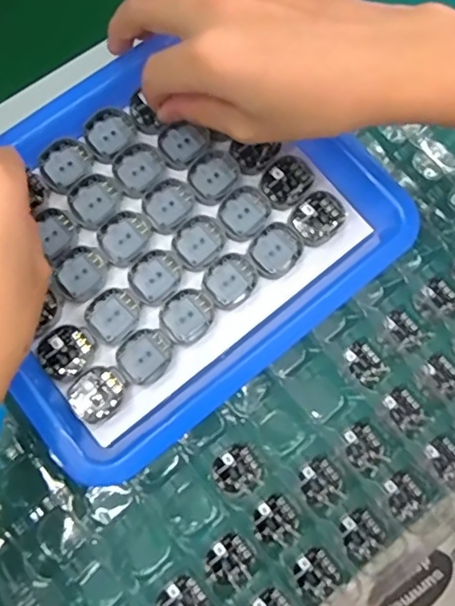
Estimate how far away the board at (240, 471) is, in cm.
29.5
